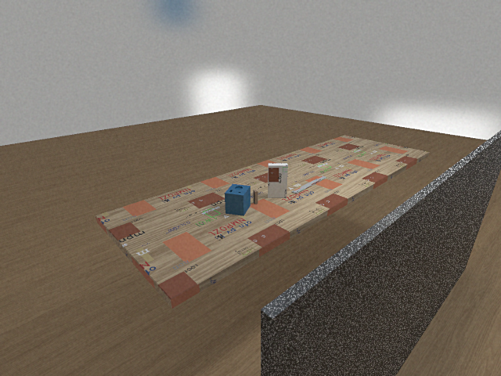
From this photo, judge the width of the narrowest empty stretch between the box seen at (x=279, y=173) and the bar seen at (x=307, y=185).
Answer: 36 mm
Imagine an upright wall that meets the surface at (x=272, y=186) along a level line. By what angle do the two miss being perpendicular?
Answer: 90°
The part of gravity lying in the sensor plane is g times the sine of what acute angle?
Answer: 66°
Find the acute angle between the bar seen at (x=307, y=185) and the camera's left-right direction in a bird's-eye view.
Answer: 46°
